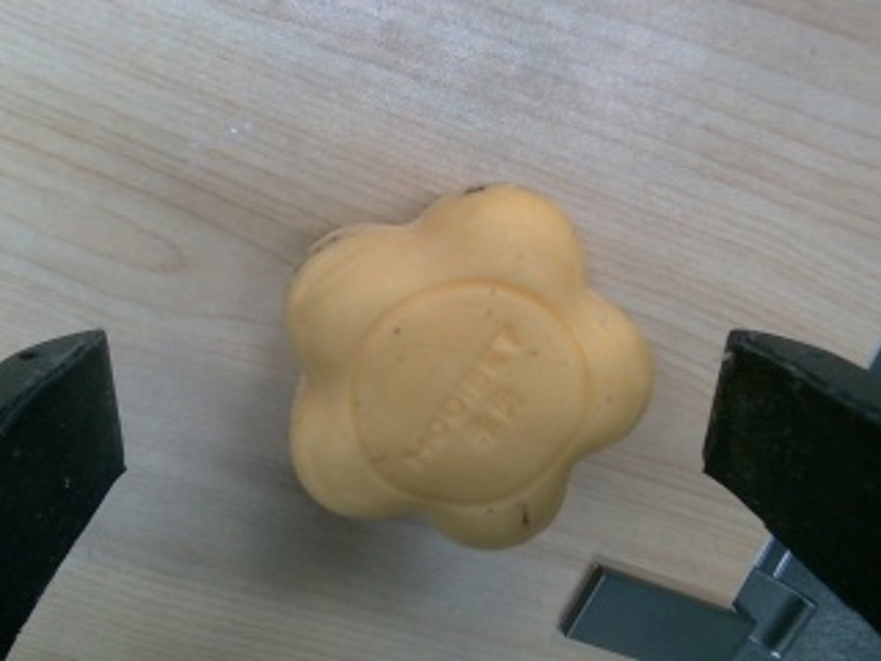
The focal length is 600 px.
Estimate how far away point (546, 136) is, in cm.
11.7
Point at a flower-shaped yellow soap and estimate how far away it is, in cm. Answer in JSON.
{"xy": [480, 364], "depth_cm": 9.3}
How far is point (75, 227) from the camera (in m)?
0.119
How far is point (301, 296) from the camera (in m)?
0.097
